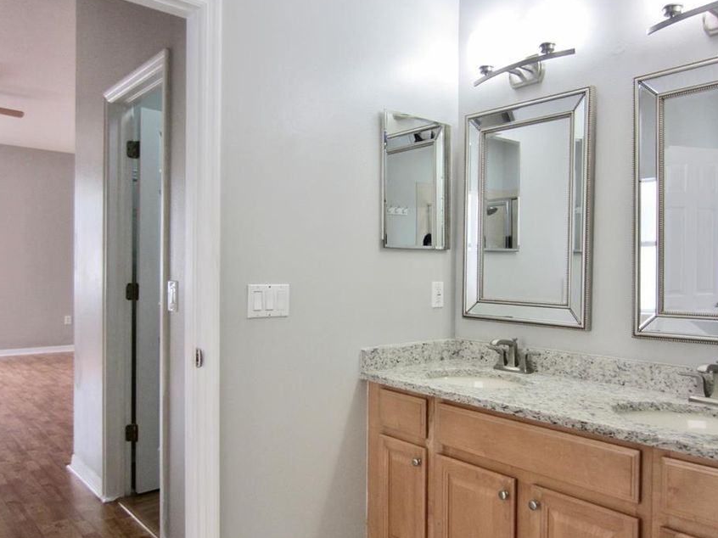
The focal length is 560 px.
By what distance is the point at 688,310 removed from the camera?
1.73m

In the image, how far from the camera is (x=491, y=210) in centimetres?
236

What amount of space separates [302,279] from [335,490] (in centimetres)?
82

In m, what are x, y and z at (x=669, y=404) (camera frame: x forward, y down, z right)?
(1.66, 0.41, 0.94)

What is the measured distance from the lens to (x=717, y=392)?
160 centimetres

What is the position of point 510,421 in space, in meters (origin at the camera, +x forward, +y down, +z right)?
(1.67, 0.46, 0.46)

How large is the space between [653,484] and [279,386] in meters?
1.19

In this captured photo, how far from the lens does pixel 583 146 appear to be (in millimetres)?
2025

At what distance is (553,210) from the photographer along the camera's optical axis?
6.97 ft

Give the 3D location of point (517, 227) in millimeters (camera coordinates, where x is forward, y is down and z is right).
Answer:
(2262, -168, 647)

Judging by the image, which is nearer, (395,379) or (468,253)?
(395,379)

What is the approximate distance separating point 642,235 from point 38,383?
19.0 ft

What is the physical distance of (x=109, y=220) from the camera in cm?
292

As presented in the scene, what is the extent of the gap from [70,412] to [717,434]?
183 inches

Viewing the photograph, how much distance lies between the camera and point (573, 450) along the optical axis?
1.50 metres

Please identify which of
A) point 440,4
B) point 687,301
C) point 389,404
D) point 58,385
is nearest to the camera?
point 687,301

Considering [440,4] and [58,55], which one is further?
[58,55]

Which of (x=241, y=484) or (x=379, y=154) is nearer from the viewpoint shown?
(x=241, y=484)

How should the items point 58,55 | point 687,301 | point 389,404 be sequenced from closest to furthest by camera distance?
point 687,301, point 389,404, point 58,55

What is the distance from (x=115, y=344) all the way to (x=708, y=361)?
2644 mm

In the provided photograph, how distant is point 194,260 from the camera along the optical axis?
1796 millimetres

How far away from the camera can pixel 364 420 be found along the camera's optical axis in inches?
86.8

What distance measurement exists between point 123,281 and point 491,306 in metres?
1.89
